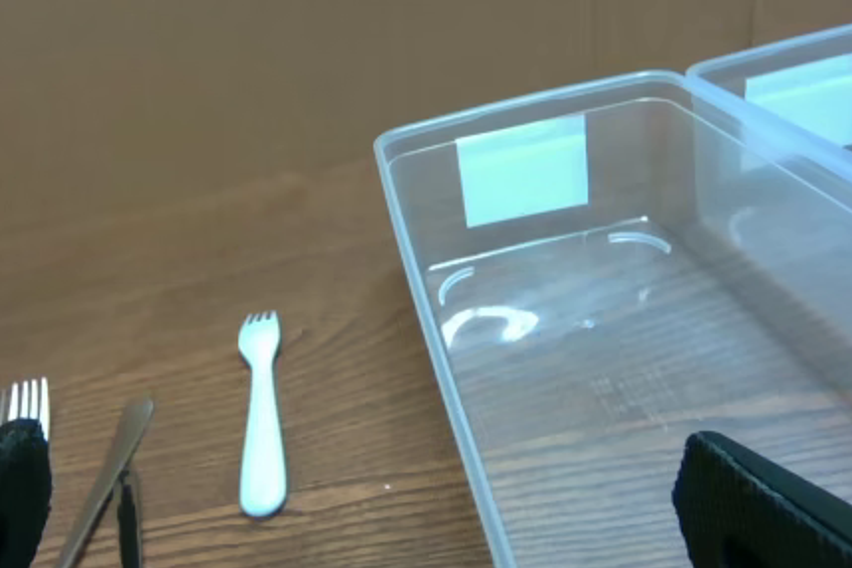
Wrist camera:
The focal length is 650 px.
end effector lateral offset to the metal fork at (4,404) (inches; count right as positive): -8.8
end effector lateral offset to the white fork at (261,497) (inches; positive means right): -1.9
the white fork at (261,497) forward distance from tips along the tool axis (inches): 5.5
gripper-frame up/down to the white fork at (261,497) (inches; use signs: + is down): +6.7
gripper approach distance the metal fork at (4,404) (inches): 9.3
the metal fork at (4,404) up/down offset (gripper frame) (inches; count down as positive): +8.0
